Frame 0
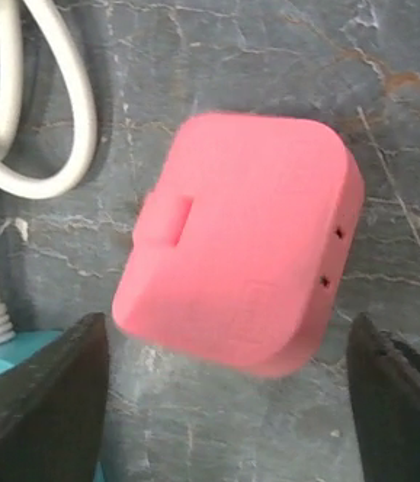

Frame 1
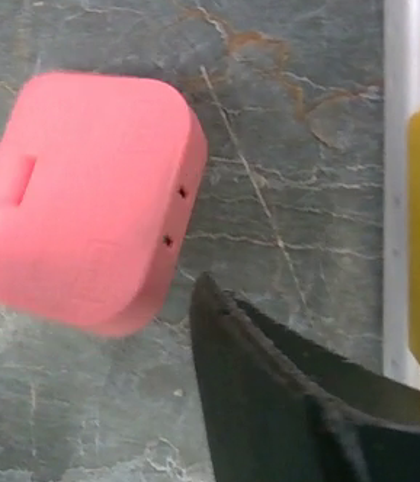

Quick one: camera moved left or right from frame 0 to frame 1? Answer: right
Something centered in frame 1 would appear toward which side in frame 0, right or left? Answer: right
